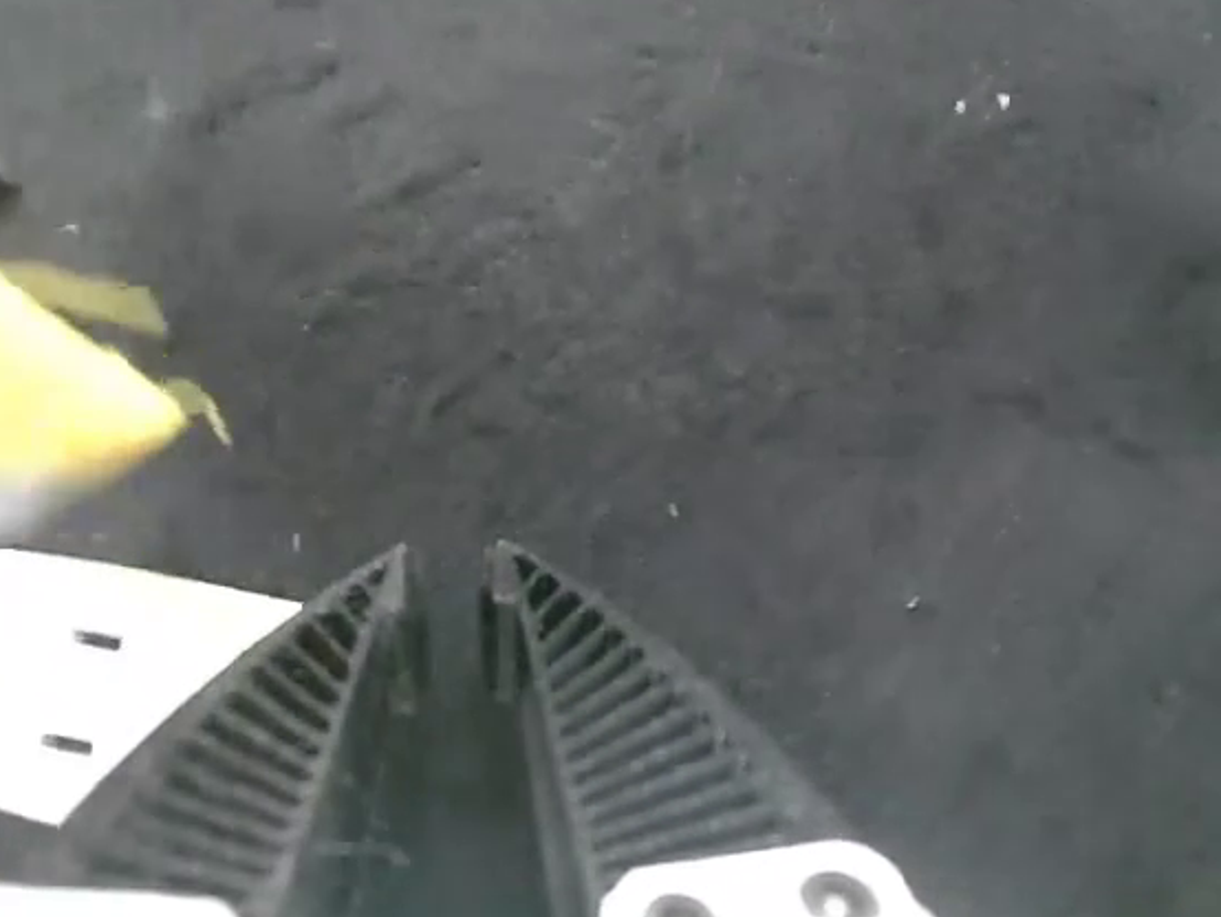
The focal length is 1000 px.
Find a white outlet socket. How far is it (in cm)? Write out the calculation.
Pixel: (56, 686)
Opposite edges: (12, 813), (65, 558)
Apparent span = √((65 − 12)² + (813 − 558)²) = 260 px
Real span ≈ 3.3 cm
Depth = focal length × real span / apparent span = 1000 × 3.3 / 260 = 12.7 cm
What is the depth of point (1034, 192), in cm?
15.3
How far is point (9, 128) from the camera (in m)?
0.151
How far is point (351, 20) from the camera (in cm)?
15.6
